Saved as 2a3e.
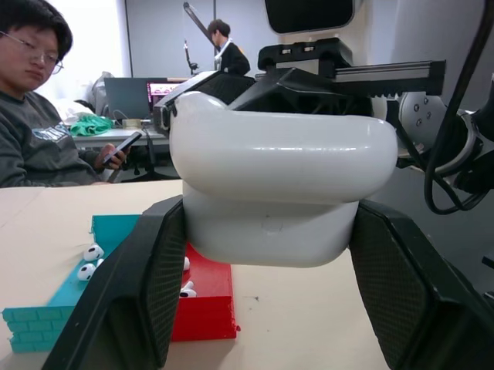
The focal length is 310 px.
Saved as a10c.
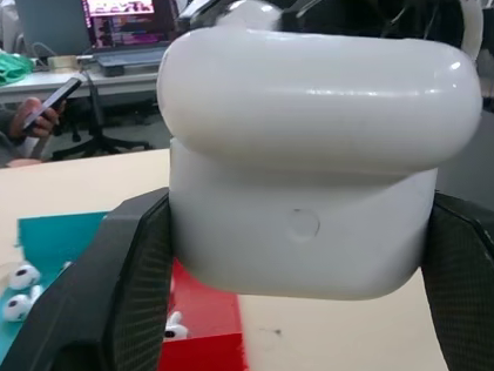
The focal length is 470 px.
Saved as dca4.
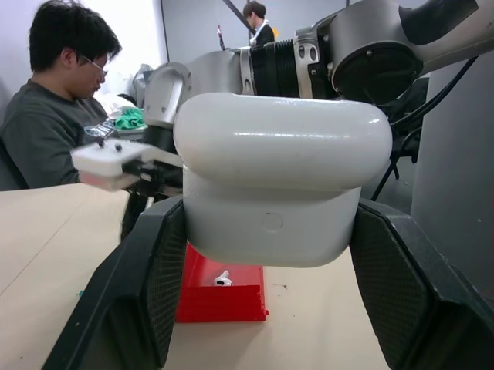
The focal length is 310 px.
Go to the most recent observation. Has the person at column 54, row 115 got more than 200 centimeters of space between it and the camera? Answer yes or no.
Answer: no
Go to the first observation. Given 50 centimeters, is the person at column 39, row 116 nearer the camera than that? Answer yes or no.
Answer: no
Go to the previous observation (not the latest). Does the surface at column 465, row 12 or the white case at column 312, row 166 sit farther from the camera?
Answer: the surface at column 465, row 12
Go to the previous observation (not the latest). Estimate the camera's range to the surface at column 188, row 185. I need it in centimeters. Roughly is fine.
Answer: 9 centimeters
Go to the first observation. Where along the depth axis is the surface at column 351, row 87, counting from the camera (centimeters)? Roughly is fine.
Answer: 13 centimeters
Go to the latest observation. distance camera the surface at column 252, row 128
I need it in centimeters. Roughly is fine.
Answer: 8 centimeters
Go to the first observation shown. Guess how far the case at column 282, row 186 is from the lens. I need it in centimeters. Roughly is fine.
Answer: 7 centimeters
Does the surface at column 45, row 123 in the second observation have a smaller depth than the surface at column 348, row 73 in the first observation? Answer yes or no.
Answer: no
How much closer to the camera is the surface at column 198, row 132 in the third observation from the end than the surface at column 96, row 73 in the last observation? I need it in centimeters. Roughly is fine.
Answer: 84 centimeters
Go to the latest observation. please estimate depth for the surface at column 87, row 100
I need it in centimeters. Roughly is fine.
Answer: 96 centimeters
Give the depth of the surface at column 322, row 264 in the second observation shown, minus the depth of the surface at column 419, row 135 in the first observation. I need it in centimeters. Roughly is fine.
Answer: -17 centimeters
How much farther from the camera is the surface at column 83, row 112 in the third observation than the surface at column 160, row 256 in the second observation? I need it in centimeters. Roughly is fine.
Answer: 84 centimeters
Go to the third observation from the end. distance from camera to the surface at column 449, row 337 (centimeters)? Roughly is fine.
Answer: 6 centimeters
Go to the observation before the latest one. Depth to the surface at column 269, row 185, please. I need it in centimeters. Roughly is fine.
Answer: 8 centimeters
